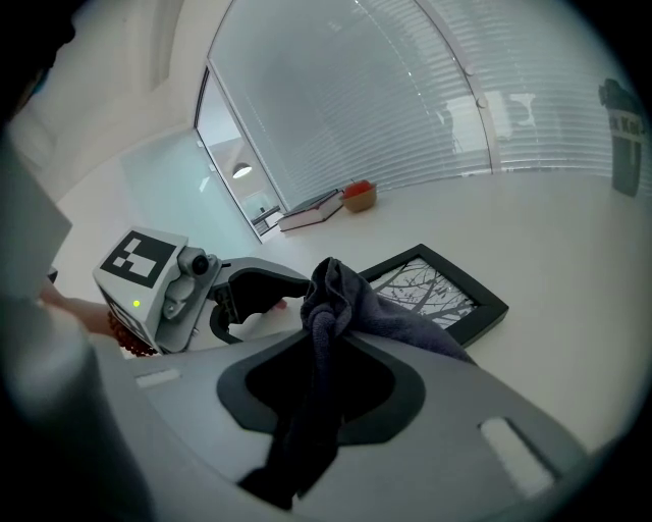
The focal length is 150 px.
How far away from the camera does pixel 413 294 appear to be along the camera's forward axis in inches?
5.08

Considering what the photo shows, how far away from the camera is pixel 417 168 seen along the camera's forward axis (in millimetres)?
442

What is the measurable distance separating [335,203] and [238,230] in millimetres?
1585

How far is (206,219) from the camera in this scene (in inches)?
55.60

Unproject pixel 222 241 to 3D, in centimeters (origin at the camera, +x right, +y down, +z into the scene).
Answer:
(-117.3, -16.9, 154.6)

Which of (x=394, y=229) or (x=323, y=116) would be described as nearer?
(x=394, y=229)

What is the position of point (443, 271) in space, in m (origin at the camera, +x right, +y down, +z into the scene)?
(0.115, 0.015, 0.129)

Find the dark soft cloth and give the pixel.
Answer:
(392,325)

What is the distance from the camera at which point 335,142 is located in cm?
55.5

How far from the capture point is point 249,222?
1772 millimetres

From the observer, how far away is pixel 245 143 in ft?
2.789

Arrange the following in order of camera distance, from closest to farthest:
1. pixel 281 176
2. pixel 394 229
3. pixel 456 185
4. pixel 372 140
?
pixel 394 229
pixel 456 185
pixel 372 140
pixel 281 176

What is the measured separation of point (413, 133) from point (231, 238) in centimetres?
186.9

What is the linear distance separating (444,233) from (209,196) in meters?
2.029

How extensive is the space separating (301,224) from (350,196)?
24.0 cm

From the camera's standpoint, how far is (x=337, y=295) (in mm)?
107

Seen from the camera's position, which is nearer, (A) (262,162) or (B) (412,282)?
(B) (412,282)

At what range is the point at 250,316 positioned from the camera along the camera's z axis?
22.1cm
